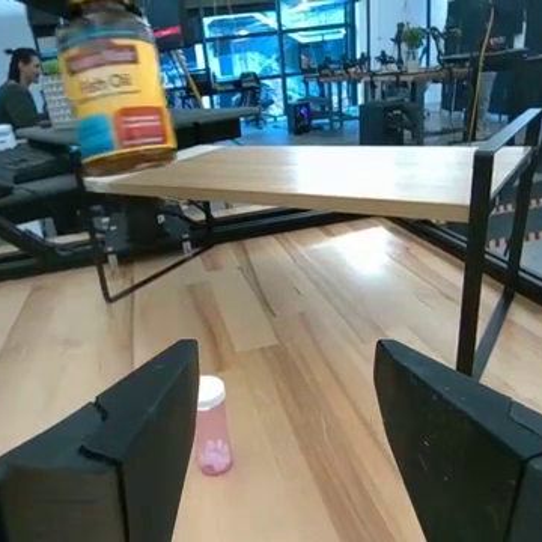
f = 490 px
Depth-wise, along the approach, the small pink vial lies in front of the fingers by 15.4 cm.
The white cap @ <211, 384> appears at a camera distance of 29.9 cm.
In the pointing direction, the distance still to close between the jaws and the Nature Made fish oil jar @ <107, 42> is 28.6 cm.
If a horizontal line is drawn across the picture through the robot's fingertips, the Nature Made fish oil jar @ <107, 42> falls above it.
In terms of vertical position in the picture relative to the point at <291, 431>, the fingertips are further up.
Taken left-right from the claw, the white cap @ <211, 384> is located 3.2 cm to the left.
